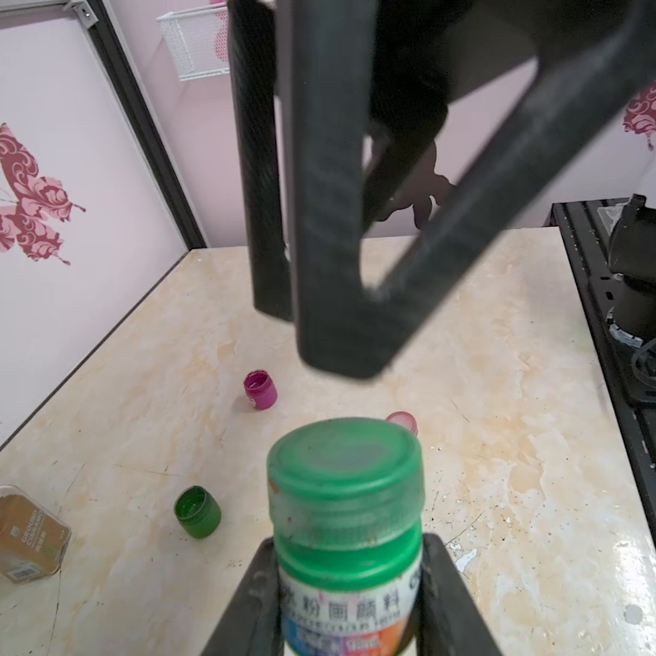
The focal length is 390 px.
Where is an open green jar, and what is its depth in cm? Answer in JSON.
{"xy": [197, 512], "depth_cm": 34.7}
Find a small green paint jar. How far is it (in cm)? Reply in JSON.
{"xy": [346, 601], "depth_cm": 7.4}
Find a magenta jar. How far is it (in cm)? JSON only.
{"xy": [259, 388], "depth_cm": 45.1}
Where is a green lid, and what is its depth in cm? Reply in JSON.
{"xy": [346, 463], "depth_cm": 7.9}
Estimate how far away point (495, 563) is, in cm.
30.3
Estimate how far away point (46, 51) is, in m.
0.602
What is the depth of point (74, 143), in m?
0.646
